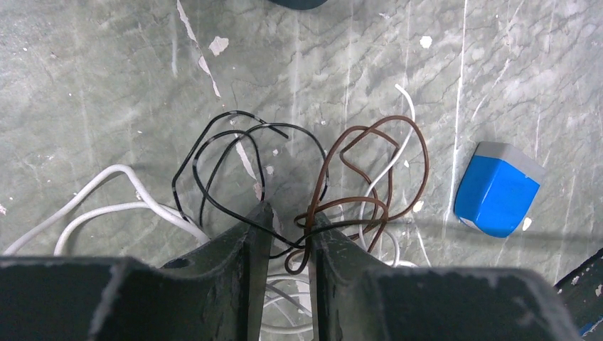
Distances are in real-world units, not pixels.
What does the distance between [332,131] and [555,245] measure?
22.2cm

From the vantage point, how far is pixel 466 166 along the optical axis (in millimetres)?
195

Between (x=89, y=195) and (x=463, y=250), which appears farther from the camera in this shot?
(x=463, y=250)

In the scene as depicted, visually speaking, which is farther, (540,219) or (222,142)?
(540,219)

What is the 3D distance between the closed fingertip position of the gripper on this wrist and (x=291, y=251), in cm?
2.7

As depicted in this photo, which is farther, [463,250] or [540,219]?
[540,219]

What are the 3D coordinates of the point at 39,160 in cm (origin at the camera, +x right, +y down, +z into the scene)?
(-10.0, -0.4, 11.7)

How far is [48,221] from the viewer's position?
4.77 inches

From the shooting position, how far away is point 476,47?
7.14 inches

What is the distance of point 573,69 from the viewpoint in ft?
0.70

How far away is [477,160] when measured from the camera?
189mm

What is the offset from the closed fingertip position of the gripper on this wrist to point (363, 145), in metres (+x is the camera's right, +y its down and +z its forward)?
(0.040, -0.032, 0.016)

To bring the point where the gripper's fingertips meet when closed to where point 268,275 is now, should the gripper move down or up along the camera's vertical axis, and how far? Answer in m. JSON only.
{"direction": "down", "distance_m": 0.036}

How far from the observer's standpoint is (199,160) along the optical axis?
137 millimetres

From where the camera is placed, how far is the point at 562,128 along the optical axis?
0.22 meters

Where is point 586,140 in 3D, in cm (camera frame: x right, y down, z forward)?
(22.1, -2.5, 23.4)

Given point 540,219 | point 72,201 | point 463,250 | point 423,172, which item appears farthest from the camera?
point 540,219

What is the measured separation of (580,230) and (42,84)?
1.204 ft

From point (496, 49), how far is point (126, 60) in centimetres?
20.4

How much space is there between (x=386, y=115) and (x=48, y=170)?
6.15 inches

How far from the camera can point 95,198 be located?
0.412 feet

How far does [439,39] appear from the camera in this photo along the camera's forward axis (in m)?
0.17

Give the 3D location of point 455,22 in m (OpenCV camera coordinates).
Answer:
(0.088, -0.086, 0.173)

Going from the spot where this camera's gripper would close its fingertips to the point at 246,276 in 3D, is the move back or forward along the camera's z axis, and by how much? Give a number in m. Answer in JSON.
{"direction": "back", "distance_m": 0.062}

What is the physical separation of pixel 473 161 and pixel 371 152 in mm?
74

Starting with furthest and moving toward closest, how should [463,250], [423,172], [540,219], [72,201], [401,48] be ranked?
1. [540,219]
2. [463,250]
3. [423,172]
4. [401,48]
5. [72,201]

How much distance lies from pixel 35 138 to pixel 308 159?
0.369 ft
